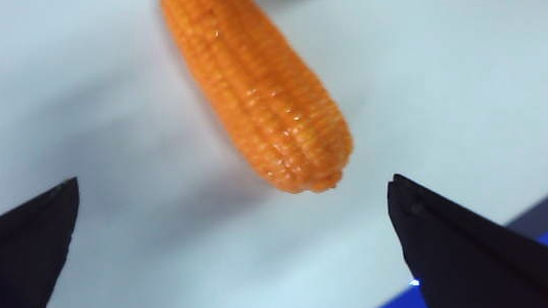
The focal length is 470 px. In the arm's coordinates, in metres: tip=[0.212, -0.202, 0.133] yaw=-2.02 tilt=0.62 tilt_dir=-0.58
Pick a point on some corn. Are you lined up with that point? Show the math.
Corn: pixel (254, 87)
Going straight down, the gripper lands at: (216, 205)
Error right in the picture ≈ 0.014 m
Error up in the picture ≈ 0.048 m
Picture right, in the arm's axes = (cos(yaw), sin(yaw)) = (cos(-2.02), sin(-2.02)) = (-0.434, -0.901)
Picture up, in the arm's axes = (-sin(yaw), cos(yaw)) = (0.901, -0.434)
Move = error right * picture right + error up * picture up = 0.014 * (-0.434, -0.901) + 0.048 * (0.901, -0.434) = (0.037, -0.033) m
New position = tip + move = (0.212, -0.202) + (0.037, -0.033) = (0.249, -0.235) m
Length of the move = sqrt(0.037^2 + (-0.033)^2) = 0.050 m
Lined up (within 0.02 m)? 0.050 >= 0.02, so no
